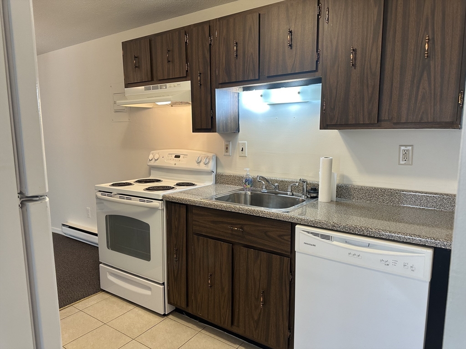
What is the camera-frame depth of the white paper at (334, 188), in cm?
203.9
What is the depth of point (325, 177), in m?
2.002
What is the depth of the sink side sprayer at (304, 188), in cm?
212.1
